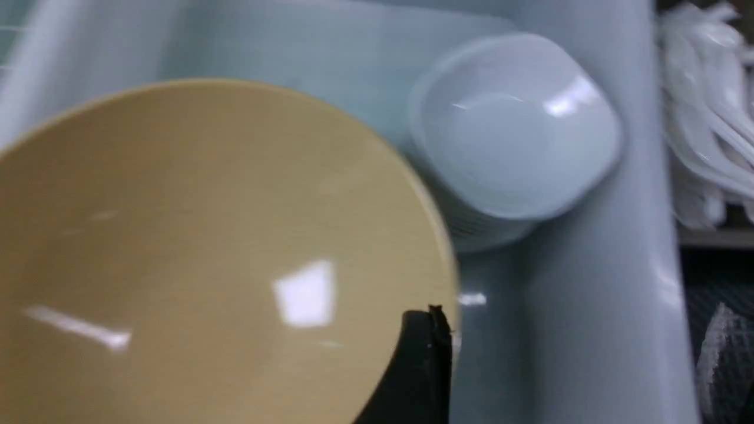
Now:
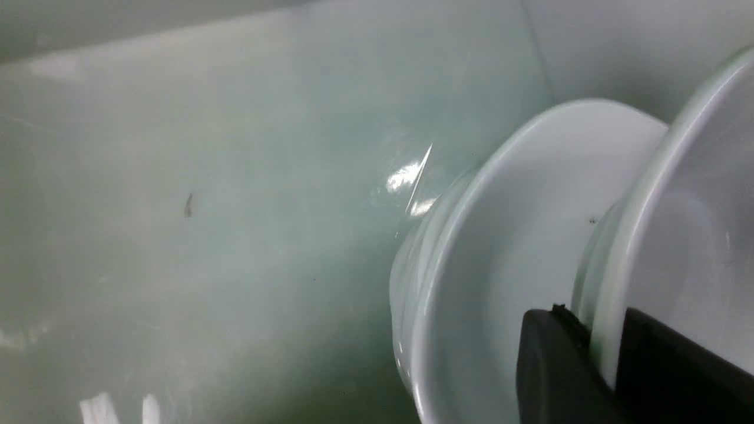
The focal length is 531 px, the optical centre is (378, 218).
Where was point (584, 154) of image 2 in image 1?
[508, 46]
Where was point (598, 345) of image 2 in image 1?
on the gripper
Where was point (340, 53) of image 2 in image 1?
[398, 35]
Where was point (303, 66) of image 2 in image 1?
[375, 35]
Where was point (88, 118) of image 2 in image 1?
[245, 24]
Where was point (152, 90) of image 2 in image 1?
[285, 22]
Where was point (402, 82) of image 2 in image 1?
[430, 60]
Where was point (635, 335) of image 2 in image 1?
on the gripper
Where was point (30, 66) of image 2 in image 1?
out of view
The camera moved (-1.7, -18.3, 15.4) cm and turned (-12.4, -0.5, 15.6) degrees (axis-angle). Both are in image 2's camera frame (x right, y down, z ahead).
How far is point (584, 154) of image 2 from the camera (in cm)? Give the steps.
Same point in image 1: (508, 46)
Lens distortion: small
Without the rotation = (508, 46) rotated by (12.4, 0.5, -15.6) degrees = (454, -126)
Parallax in y = -126 - 154 = -280 px
Pixels from centre = -126 - 218 = -344 px
Depth = (focal length · move down - pixels from centre · move ahead) / parallax = (531 · (-18.3) - (-344) · 15.4) / (-280) = (-9717.3 - (-5297.6)) / (-280) = -4419.7 / (-280) = 15.8 cm
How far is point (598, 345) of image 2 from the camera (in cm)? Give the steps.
Same point in image 1: it moves with the camera, so can't triangulate
Depth by eye ≈ 10.4 cm
